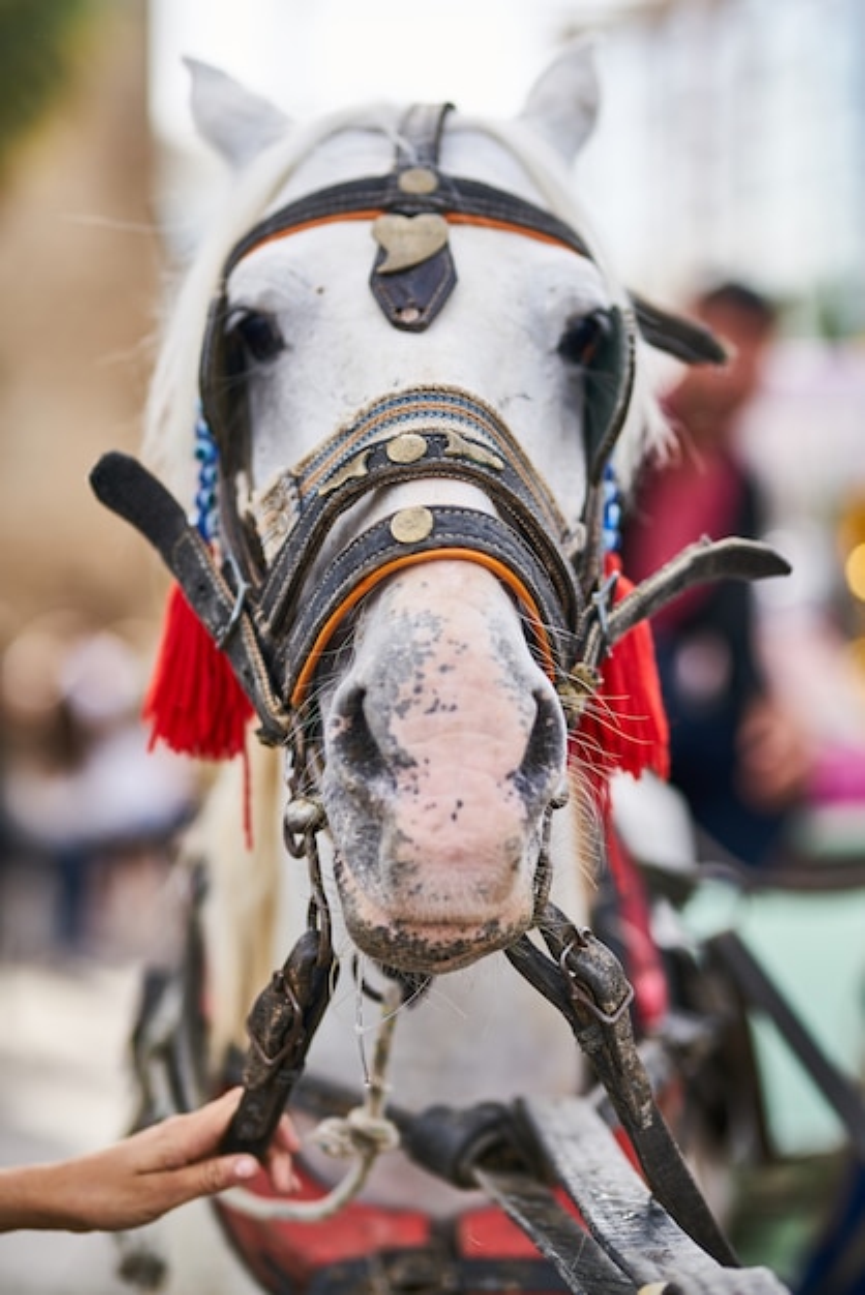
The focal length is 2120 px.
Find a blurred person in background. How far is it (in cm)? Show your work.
Position in the image: (719, 617)
Opposite edges: (702, 294), (735, 857)
Apparent span = √((735 - 702)² + (857 - 294)²) = 564 px
Real span ≈ 84.4 cm
Depth = focal length · real span / apparent span = 2120 · 84.4 / 564 = 317.2 cm
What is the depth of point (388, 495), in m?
1.412
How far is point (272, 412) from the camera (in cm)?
157.8
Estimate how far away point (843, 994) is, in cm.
264.4
